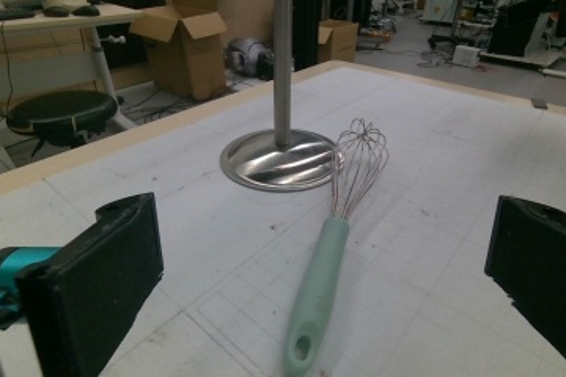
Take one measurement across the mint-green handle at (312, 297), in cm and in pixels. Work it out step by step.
Physical span ≈ 2.2 cm
Opposite edges: (299, 293), (332, 303)
Apparent span = sqrt((332 - 299)^2 + (303 - 293)^2) = 34 px
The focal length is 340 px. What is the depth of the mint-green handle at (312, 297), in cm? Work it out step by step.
Distance = focal length * physical span / apparent span = 340 * 2.2 / 34 = 22.0 cm
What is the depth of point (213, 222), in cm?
31.2
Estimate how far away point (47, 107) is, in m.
1.050
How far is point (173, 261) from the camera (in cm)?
27.1
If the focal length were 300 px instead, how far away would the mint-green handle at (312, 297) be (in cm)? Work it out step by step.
Distance = focal length * physical span / apparent span = 300 * 2.2 / 34 = 19.4 cm
